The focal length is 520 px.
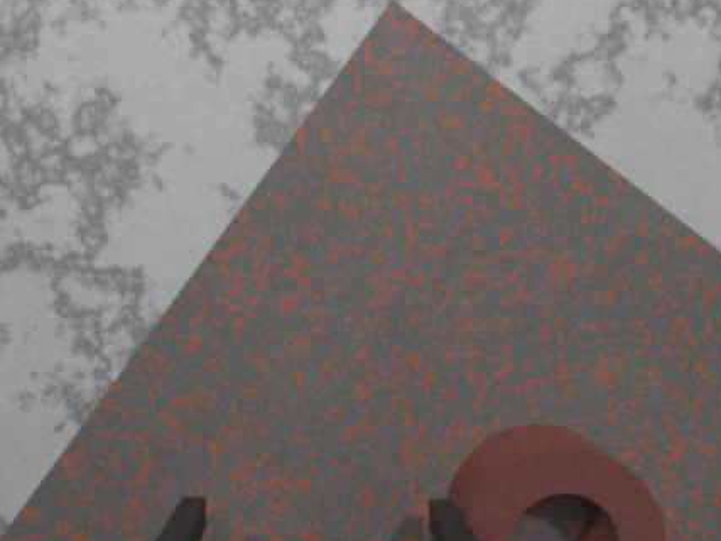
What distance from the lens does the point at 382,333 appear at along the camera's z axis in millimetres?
168

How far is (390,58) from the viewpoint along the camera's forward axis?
0.163 meters

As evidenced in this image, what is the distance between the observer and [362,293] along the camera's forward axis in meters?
0.166

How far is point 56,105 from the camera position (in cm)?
15.4

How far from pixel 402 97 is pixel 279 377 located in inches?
3.83

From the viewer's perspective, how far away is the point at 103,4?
6.06 inches

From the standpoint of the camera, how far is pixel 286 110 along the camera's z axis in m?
0.161

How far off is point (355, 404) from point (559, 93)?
0.118 m

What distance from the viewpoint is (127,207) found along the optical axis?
0.519 feet

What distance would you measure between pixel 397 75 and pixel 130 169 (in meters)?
0.089

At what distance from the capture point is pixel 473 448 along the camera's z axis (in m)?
0.173

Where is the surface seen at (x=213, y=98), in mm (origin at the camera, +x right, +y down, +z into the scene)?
(-46, -54, 159)

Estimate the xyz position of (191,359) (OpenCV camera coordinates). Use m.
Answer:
(-0.055, 0.029, 0.163)

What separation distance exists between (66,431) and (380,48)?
0.523ft

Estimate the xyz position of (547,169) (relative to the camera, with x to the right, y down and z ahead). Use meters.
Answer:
(0.059, -0.032, 0.169)

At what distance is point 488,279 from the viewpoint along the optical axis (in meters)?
0.170
